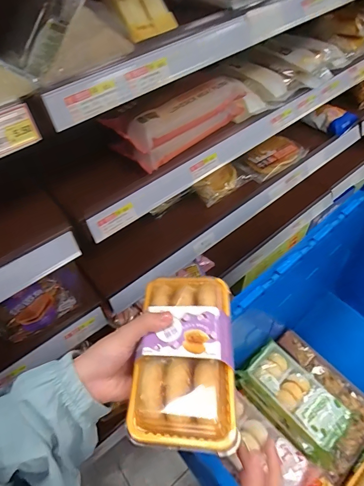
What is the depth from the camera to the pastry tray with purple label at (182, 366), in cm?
30.9
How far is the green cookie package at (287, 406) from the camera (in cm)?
58.9
